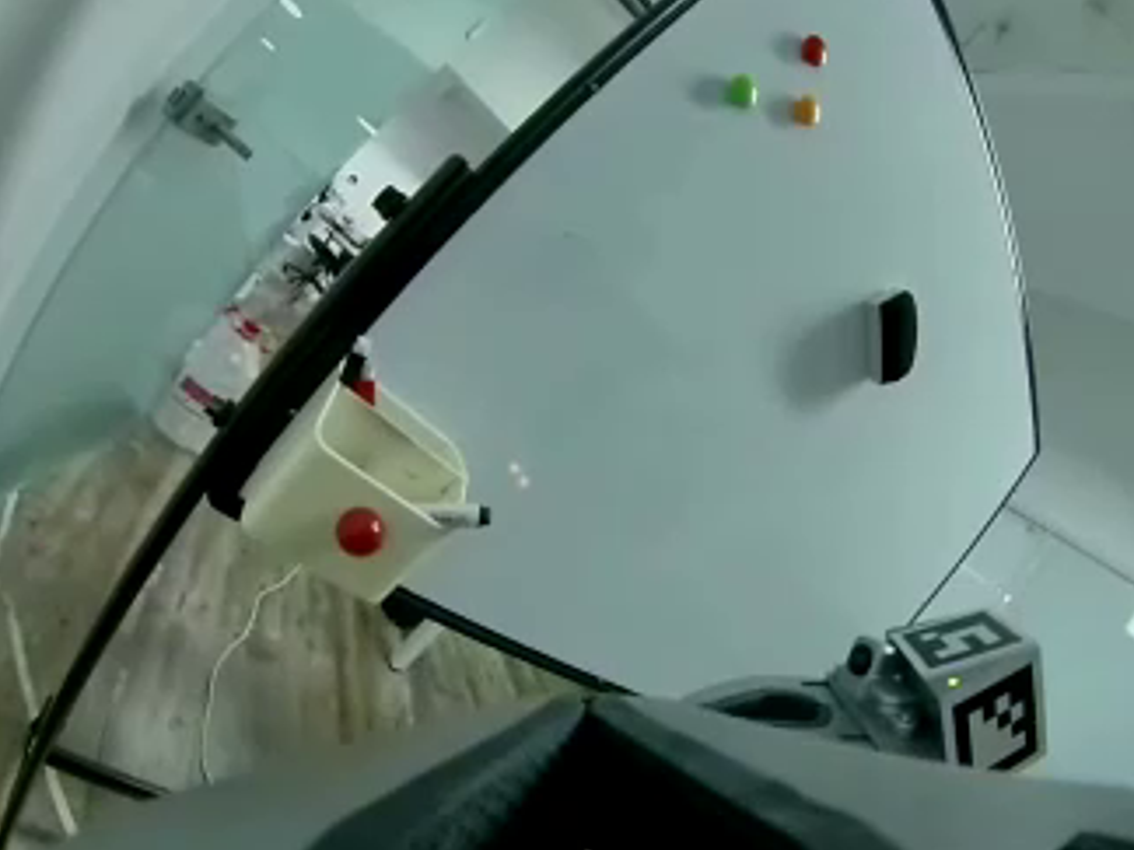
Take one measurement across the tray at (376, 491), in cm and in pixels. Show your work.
Physical size ≈ 11.6 cm
Edges: (285, 436), (428, 550)
Size in pixels = sqrt((428 - 285)^2 + (550 - 436)^2) = 183 px
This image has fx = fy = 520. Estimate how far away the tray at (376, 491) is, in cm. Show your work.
Distance from the camera = focal length * physical size / size in pixels = 520 * 11.6 / 183 = 33.0 cm
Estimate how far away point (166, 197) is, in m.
0.793
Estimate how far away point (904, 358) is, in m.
0.568
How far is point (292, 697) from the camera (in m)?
1.211
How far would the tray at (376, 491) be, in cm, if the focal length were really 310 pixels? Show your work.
Distance from the camera = focal length * physical size / size in pixels = 310 * 11.6 / 183 = 19.7 cm
